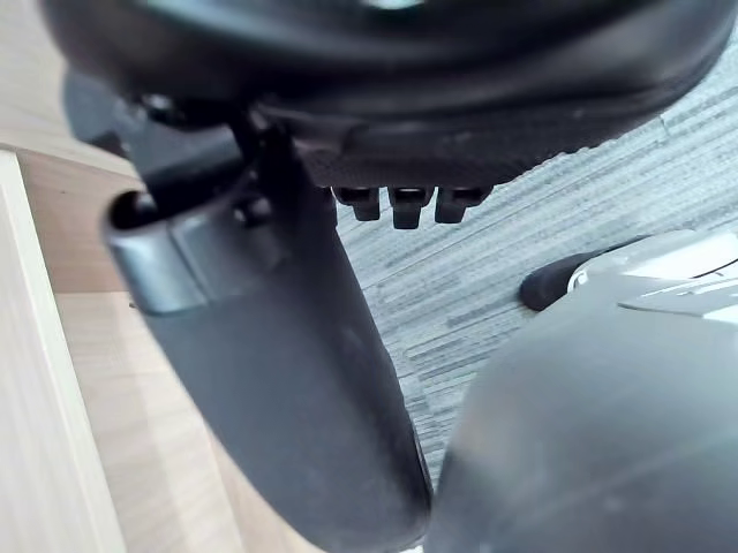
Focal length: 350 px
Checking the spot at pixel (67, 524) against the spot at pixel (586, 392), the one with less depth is the spot at pixel (586, 392).
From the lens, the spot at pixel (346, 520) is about 0.075 m away.
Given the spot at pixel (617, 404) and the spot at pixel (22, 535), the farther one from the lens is the spot at pixel (22, 535).
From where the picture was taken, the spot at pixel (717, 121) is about 0.460 m away.
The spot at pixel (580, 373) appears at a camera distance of 0.101 m.
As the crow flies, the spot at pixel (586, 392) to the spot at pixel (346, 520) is 0.068 m.
